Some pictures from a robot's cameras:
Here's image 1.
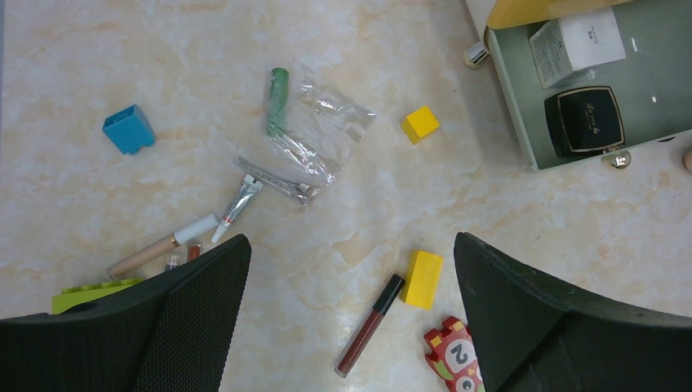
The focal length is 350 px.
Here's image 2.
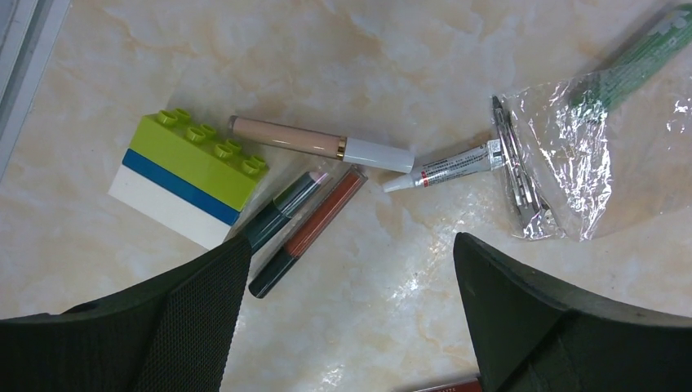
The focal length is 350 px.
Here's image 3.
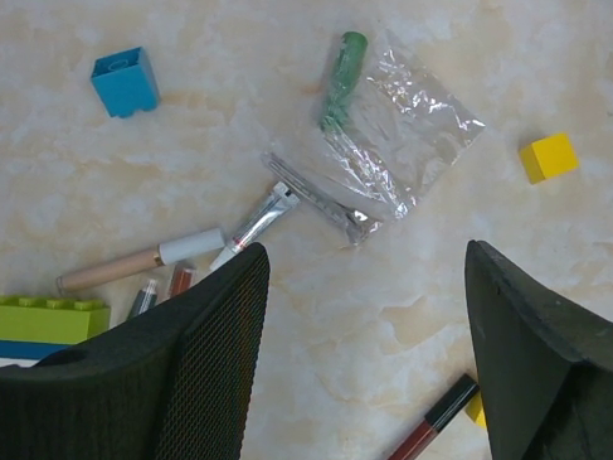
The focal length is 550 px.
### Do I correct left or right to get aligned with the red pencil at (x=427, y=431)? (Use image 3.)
right

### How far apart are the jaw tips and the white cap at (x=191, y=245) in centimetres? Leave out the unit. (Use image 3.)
22.1

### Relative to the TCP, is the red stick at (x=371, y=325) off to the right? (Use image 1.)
Yes.

